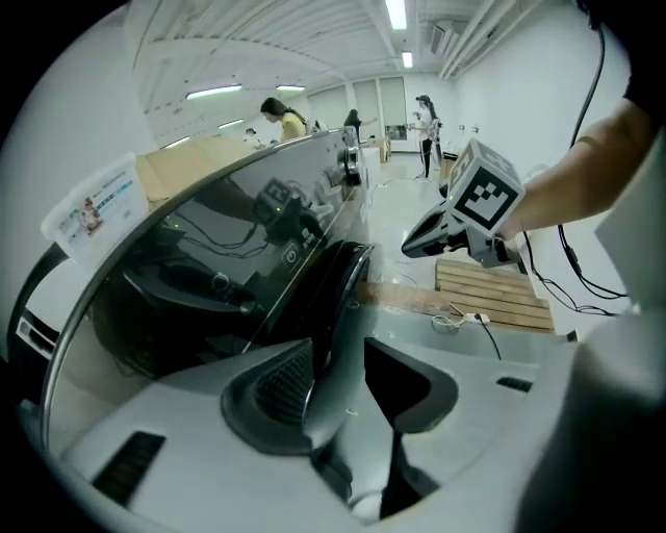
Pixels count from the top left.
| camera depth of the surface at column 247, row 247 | 9.1 cm |
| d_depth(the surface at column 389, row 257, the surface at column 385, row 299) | 57.3 cm |
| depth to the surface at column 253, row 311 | 9.8 cm |
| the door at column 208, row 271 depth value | 7.0 cm |
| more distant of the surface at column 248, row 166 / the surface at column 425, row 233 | the surface at column 425, row 233 |
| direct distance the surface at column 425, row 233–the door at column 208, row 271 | 25.8 cm |
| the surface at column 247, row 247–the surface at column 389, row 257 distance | 151.5 cm |
